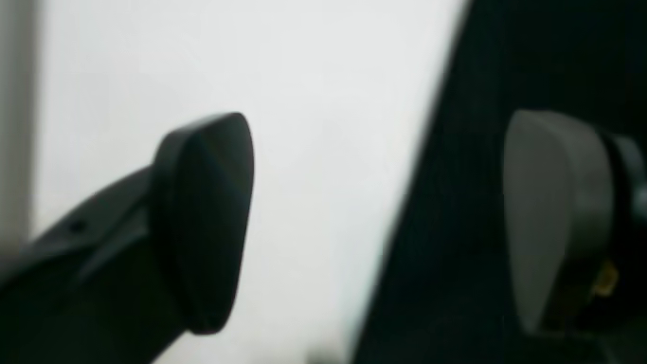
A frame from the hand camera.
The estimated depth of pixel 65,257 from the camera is 7.4 centimetres.
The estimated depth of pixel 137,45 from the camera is 33.3 centimetres.
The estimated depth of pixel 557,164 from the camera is 7.9 centimetres.
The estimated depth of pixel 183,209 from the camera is 8.8 centimetres.
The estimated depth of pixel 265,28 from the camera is 29.3 centimetres.
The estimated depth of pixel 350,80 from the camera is 26.6 centimetres.
